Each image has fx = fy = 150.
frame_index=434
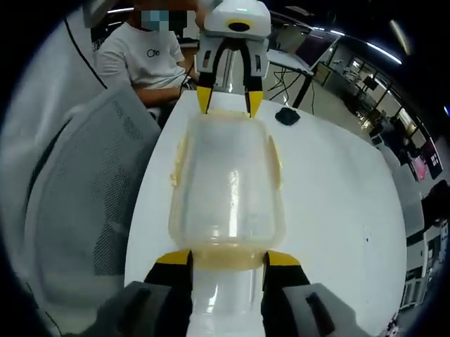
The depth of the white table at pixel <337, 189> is 13 inches.
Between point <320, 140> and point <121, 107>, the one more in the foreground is point <121, 107>.
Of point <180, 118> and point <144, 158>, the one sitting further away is point <180, 118>.
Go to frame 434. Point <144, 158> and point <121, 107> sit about 5 inches from each other.
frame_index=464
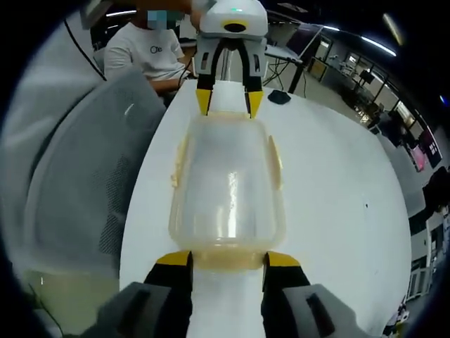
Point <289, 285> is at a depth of 2 inches.
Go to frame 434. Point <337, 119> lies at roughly 82 inches from the camera.
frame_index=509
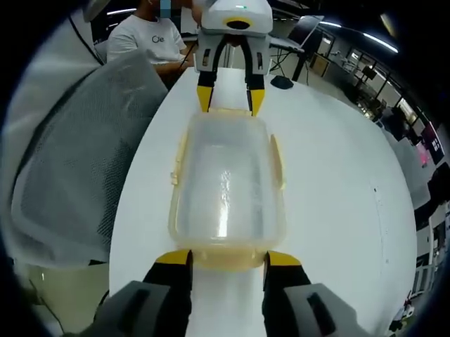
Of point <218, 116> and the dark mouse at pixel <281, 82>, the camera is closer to point <218, 116>.
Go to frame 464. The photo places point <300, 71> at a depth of 23 inches.
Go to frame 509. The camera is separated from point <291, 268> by 3 inches.
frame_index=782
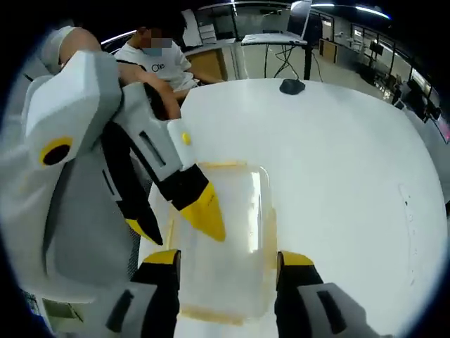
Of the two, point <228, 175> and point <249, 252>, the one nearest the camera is point <249, 252>.
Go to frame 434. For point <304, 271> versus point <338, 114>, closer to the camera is point <304, 271>.
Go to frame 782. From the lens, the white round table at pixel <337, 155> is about 9 inches away.
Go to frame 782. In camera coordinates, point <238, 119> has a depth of 13 inches.
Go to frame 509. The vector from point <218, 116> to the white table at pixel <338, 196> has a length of 11 inches.
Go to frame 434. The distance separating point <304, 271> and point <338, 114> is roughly 137 inches.
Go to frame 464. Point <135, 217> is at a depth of 8 inches.
